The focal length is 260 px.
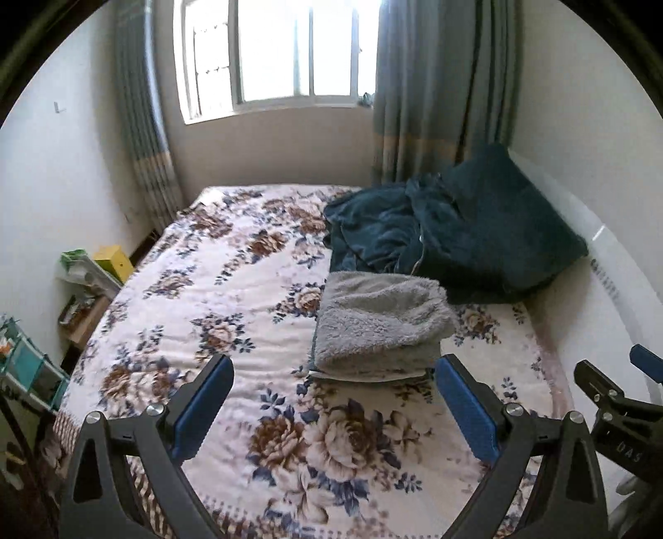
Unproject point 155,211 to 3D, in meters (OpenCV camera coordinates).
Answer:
(-1.394, -0.544, 1.578)

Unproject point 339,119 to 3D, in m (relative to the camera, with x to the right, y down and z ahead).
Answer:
(0.033, -0.928, 1.250)

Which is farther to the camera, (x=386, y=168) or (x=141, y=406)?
(x=386, y=168)

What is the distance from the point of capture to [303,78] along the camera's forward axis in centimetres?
115.7

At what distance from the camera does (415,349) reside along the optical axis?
0.451 meters

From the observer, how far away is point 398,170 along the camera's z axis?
1.328 m

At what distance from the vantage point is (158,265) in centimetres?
89.8

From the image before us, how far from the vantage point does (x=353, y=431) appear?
0.493 meters

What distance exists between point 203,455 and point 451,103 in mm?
1778

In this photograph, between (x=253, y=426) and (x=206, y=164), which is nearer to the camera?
(x=253, y=426)

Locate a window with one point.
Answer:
[273, 54]

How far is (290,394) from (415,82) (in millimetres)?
1476

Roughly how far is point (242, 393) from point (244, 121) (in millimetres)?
1469

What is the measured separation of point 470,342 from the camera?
66.7cm

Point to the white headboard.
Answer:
[613,265]

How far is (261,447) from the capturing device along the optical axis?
0.453 metres

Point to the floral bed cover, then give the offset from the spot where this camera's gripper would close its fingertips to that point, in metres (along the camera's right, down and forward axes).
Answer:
[216, 298], offset (-0.387, 0.022, 0.645)

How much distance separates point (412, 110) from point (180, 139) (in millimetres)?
1474

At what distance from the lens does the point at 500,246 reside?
0.726m

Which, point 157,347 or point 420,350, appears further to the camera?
point 157,347
